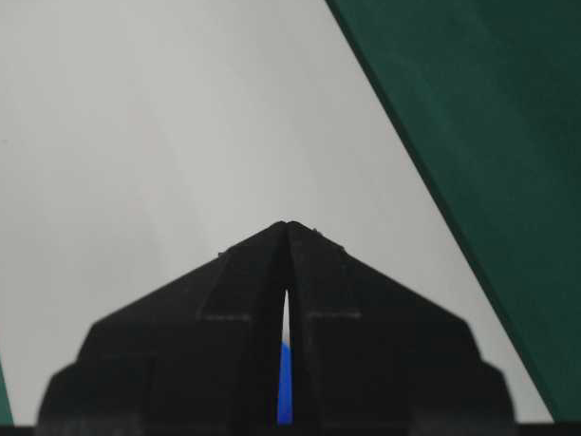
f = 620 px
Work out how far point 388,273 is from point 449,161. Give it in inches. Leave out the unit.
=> 3.6
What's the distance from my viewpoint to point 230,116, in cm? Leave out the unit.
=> 34.9
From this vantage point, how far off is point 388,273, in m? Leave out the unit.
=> 0.309
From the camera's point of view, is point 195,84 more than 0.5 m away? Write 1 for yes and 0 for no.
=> 0
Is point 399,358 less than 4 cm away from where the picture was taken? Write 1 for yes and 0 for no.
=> 0
